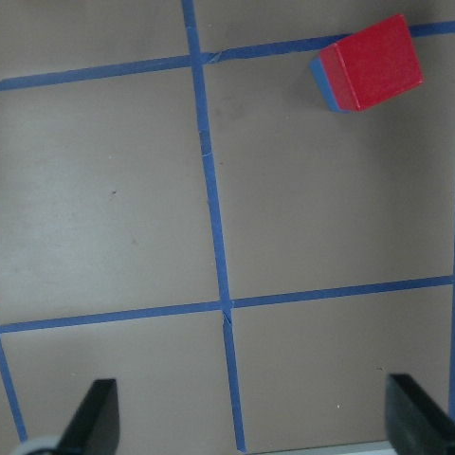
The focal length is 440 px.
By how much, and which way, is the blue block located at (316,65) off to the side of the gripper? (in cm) Something like 7.0cm to the right.
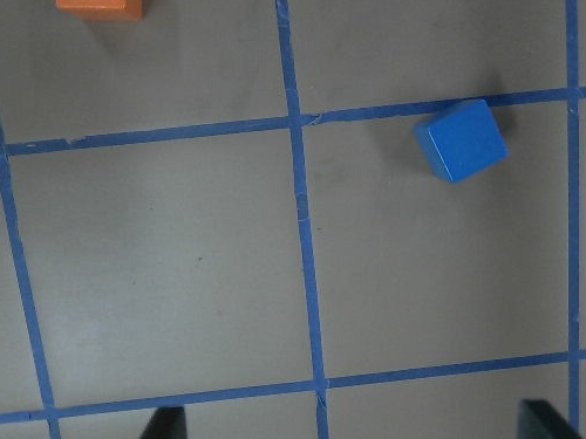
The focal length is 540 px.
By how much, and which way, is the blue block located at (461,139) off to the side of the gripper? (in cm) Something like 10.2cm to the right.
